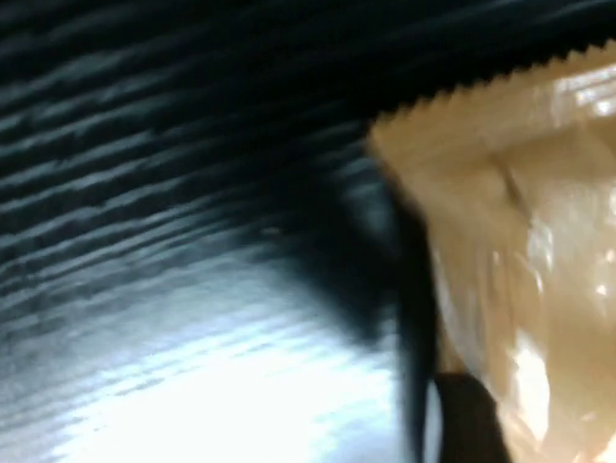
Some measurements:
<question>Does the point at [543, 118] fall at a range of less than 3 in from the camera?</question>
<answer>no</answer>
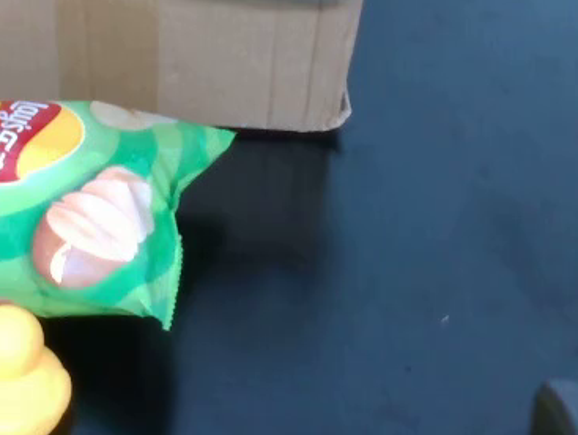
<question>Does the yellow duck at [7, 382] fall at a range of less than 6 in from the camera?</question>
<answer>no</answer>
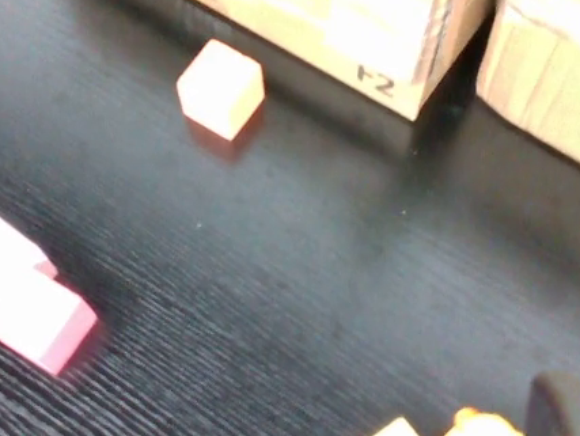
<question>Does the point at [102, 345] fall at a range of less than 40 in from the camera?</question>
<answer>yes</answer>
